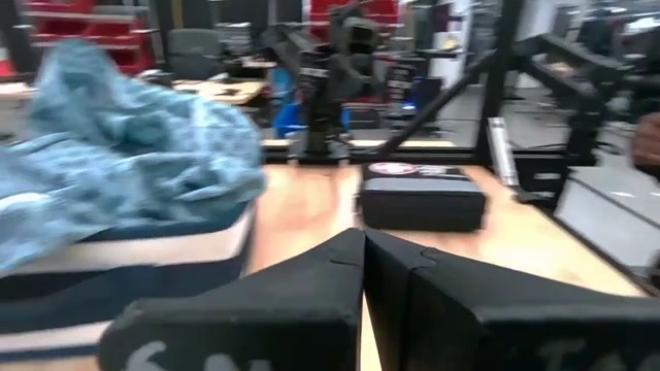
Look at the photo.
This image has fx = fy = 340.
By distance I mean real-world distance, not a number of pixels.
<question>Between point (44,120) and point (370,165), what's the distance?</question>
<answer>They're about 40.8 cm apart.</answer>
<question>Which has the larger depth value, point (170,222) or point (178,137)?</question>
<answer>Point (178,137) is more distant.</answer>
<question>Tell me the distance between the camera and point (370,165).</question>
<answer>54.3 cm from the camera.</answer>
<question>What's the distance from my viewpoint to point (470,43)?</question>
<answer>Close to 367.2 cm.</answer>
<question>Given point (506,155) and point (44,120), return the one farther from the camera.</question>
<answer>Point (506,155) sits farther back.</answer>
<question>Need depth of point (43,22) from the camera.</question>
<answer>Close to 357.3 cm.</answer>
